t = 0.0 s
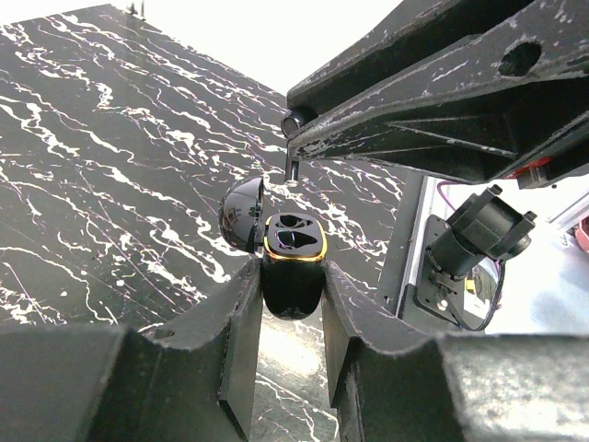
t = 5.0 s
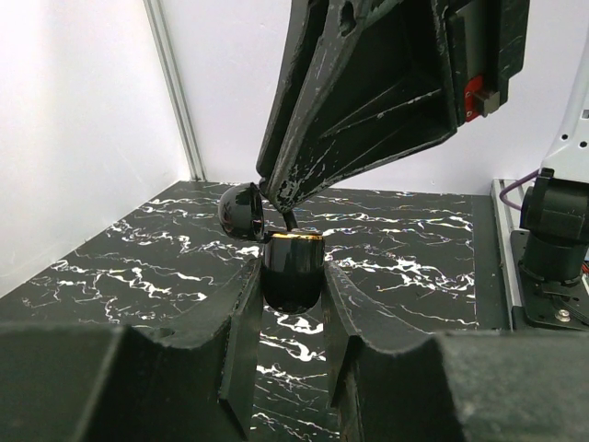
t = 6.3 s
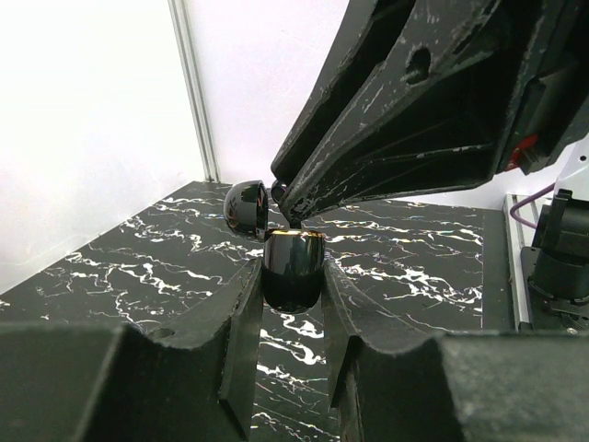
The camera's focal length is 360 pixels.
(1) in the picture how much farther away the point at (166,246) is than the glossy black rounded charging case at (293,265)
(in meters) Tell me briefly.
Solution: by 0.547 m
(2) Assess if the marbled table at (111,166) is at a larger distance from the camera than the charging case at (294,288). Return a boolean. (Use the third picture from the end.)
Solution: true
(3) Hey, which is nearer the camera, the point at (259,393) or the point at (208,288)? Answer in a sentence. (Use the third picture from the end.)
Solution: That would be the point at (259,393).
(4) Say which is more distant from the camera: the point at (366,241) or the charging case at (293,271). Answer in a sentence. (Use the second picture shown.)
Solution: That's the point at (366,241).
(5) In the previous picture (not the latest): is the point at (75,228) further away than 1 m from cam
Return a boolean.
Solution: false
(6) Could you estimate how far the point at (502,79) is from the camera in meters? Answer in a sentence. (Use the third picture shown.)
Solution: It's about 0.093 m away.
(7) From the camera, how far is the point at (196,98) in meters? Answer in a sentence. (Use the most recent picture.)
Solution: I'd estimate 0.906 m.
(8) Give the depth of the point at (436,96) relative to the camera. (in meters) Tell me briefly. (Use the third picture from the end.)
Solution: About 0.100 m.
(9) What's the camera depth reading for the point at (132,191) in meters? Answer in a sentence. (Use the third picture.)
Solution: The depth is 0.795 m.
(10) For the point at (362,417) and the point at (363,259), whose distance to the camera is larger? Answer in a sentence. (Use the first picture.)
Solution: The point at (363,259) is farther.
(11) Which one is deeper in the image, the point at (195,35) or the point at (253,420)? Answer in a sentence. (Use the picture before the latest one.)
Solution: That's the point at (195,35).
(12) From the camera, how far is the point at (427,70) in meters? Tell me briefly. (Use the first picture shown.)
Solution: 0.101 m or so.
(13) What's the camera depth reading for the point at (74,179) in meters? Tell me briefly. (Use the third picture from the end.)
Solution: Depth: 0.423 m.
